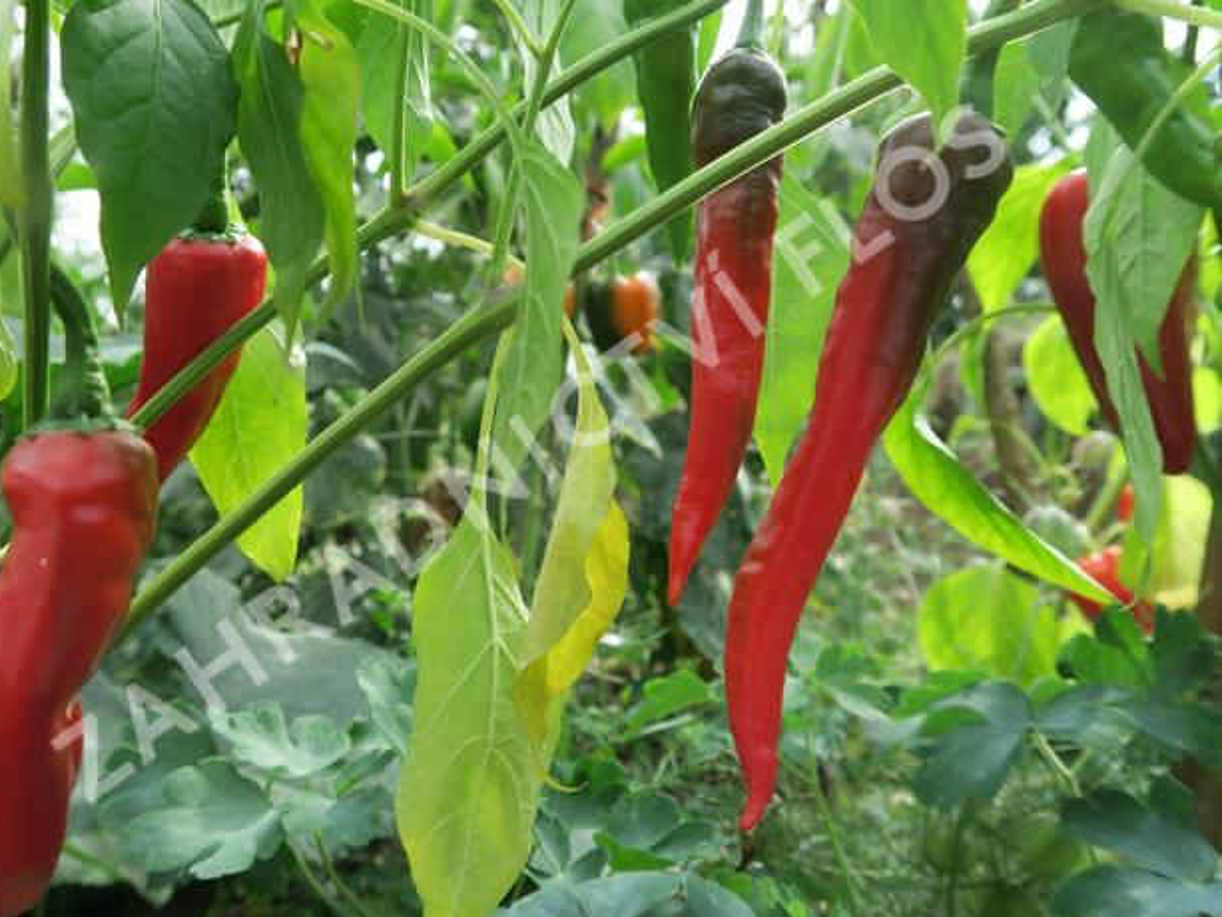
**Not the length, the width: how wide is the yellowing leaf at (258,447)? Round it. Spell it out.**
One inch

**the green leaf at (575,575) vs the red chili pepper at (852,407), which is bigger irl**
The red chili pepper

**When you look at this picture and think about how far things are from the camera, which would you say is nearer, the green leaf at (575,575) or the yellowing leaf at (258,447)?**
The green leaf

